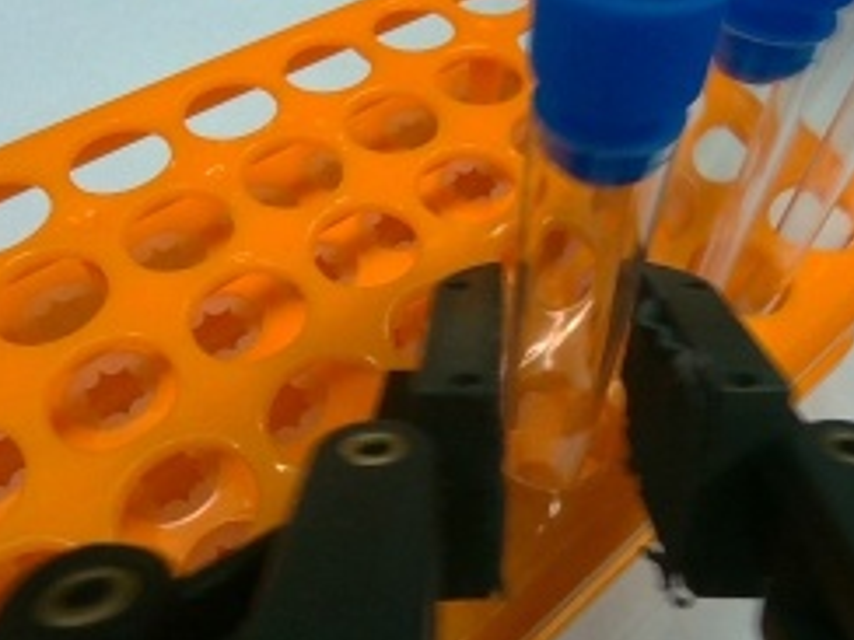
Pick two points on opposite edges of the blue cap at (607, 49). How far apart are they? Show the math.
Physical span ≈ 1.3 cm
Endpoints: (530, 47), (708, 53)
Span in the image = √((708 - 530)² + (53 - 47)²) = 178 px
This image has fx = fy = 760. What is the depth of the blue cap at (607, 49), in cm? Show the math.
Depth = focal length × physical span / span in the image = 760 × 1.3 / 178 = 5.6 cm
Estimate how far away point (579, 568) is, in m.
0.091
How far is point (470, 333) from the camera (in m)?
0.086
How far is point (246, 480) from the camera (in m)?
0.104
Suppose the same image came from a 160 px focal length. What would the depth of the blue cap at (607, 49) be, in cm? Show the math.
Depth = focal length × physical span / span in the image = 160 × 1.3 / 178 = 1.2 cm
